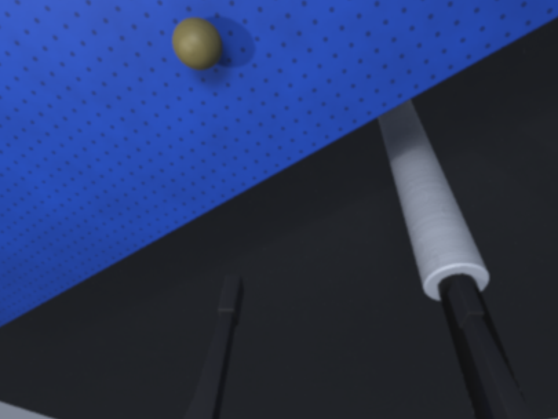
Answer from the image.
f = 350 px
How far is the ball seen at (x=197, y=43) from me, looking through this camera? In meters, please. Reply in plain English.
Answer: The ball seen at (x=197, y=43) is at a depth of 0.282 meters.
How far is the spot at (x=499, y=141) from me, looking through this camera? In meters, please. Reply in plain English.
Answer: The spot at (x=499, y=141) is at a depth of 1.280 meters.
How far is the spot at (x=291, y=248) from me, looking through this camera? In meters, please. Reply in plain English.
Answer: The spot at (x=291, y=248) is at a depth of 1.779 meters.
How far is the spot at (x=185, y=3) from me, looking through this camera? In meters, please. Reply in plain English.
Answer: The spot at (x=185, y=3) is at a depth of 0.299 meters.
